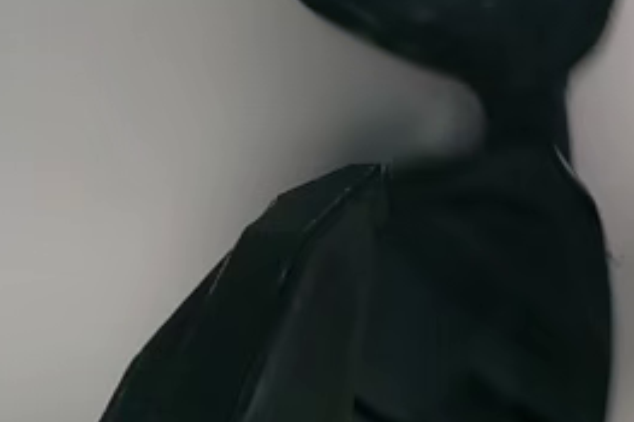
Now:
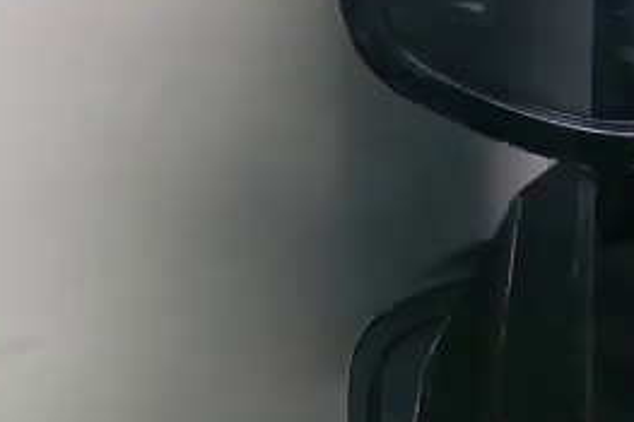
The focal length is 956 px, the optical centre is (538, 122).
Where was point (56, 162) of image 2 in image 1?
out of view
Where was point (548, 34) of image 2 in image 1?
moved
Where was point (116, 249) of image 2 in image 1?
out of view
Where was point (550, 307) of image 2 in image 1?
on the gripper
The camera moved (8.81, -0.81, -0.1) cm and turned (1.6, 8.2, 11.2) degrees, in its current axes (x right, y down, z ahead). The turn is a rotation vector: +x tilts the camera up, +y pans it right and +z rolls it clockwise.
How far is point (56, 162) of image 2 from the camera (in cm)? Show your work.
In image 1: out of view, so can't triangulate
Depth ≈ 17.6 cm
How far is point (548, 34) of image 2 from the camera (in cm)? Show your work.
In image 1: it moved, so can't triangulate
Depth ≈ 11.4 cm
